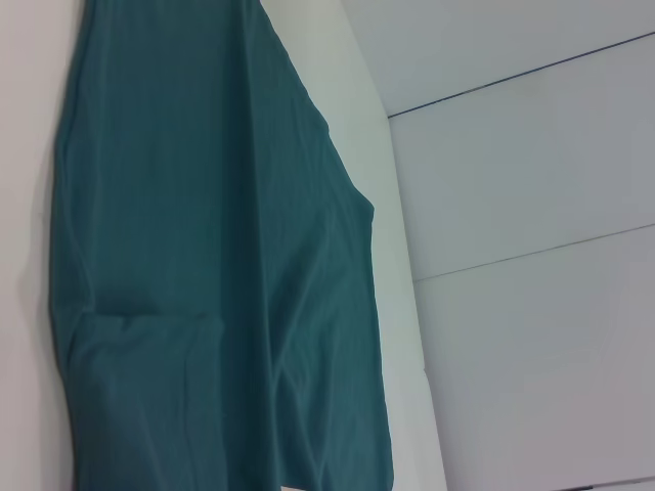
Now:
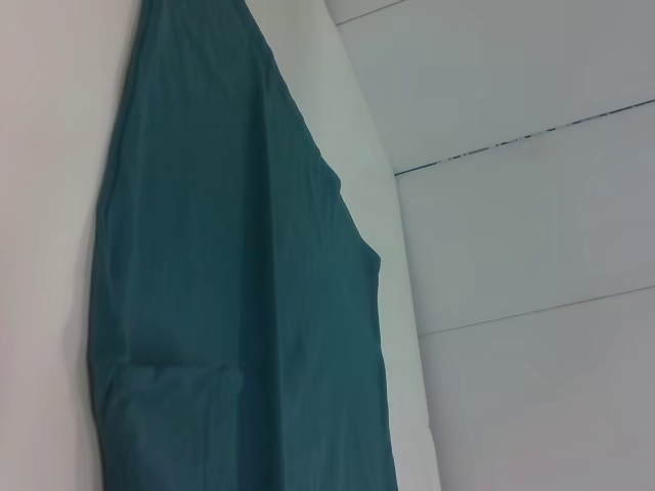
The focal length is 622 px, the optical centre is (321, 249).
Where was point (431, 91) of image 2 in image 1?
[425, 29]
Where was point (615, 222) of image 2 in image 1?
[613, 162]
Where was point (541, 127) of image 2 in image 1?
[539, 65]
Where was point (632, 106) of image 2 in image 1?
[633, 42]
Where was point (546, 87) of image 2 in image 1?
[543, 22]
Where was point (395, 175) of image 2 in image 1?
[388, 117]
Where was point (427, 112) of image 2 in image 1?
[421, 51]
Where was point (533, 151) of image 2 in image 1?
[530, 91]
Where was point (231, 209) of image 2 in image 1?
[209, 152]
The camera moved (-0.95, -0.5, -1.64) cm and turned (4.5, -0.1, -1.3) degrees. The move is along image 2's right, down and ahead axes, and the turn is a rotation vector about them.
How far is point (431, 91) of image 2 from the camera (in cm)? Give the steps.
Same point in image 1: (425, 29)
Lens distortion: small
Without the rotation = (425, 29) rotated by (-4.5, 0.1, 1.3) degrees = (428, 85)
Disparity in y = 85 - 91 = -6 px, too small to triangulate
Estimated depth: about 119.7 cm
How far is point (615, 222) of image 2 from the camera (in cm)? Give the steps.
Same point in image 1: (613, 162)
Lens distortion: small
Without the rotation = (613, 162) rotated by (-4.5, 0.1, 1.3) degrees = (613, 218)
Disparity in y = 218 - 222 = -4 px, too small to triangulate
Estimated depth: about 111.8 cm
